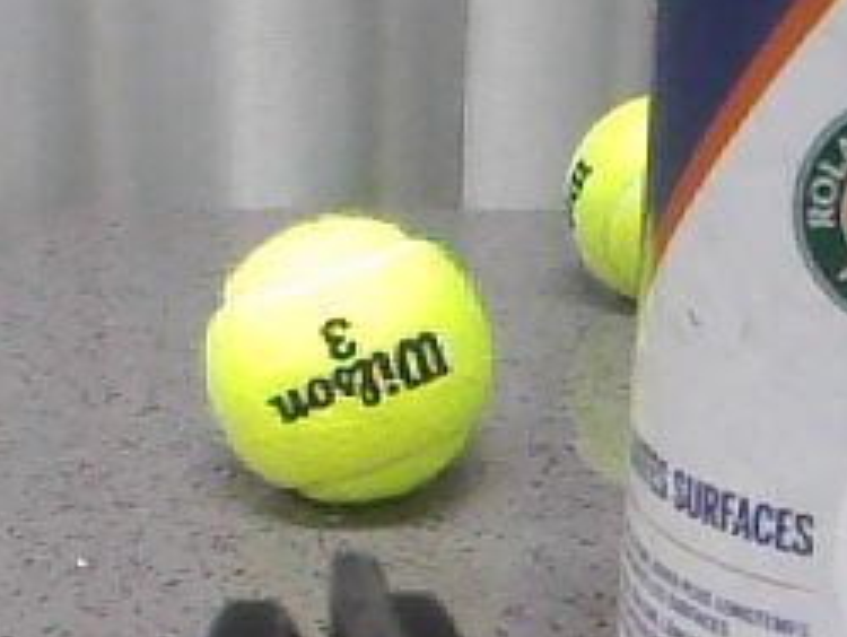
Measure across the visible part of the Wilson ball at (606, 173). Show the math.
Physical size ≈ 5.6 cm
Opposite edges: (603, 282), (609, 109)
Size in pixels = sqrt((609 - 603)^2 + (282 - 109)^2) = 173 px
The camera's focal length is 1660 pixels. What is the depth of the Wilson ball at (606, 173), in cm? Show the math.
Distance = focal length * physical size / size in pixels = 1660 * 5.6 / 173 = 53.7 cm
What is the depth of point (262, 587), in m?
0.357
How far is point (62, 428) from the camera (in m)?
0.444
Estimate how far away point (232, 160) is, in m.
0.670
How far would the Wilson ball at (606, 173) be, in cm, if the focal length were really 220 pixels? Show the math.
Distance = focal length * physical size / size in pixels = 220 * 5.6 / 173 = 7.1 cm
